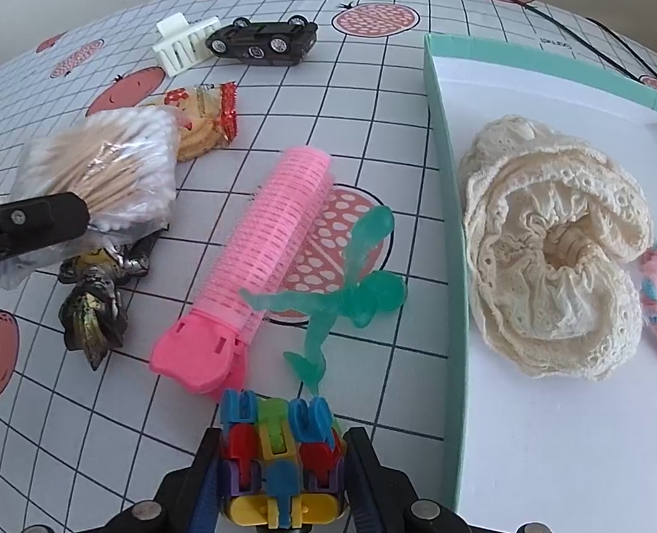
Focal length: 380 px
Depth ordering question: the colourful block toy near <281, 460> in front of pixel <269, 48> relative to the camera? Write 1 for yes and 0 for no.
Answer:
1
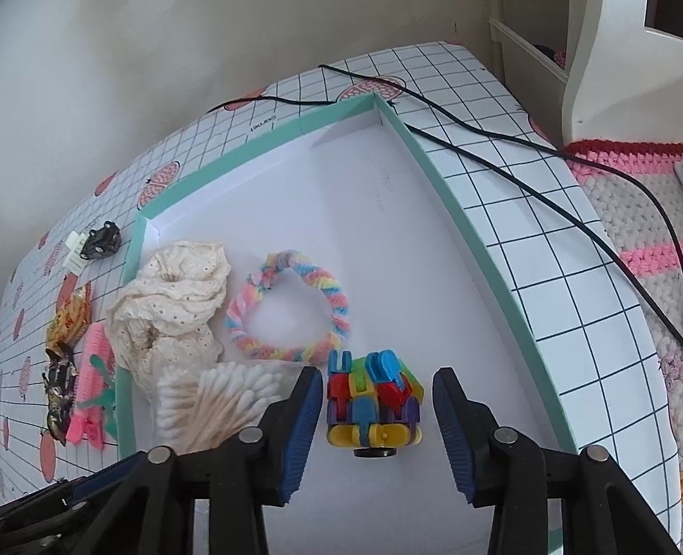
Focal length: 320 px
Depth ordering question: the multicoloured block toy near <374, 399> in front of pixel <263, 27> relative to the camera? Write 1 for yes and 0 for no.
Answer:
1
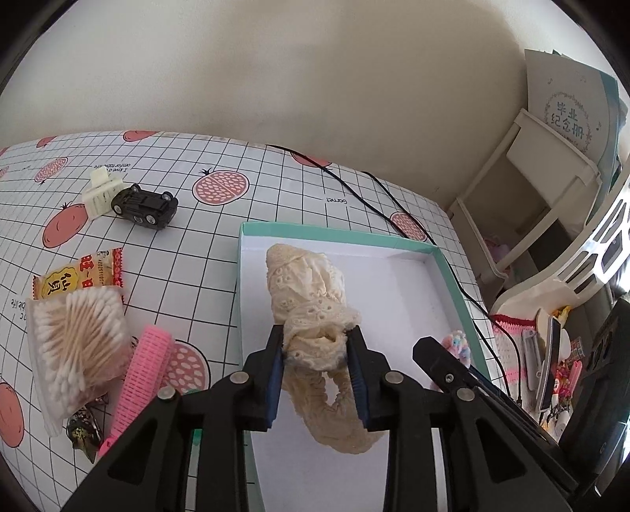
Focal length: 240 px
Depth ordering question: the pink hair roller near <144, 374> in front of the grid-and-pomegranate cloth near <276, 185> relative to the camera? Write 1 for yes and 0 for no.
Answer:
1
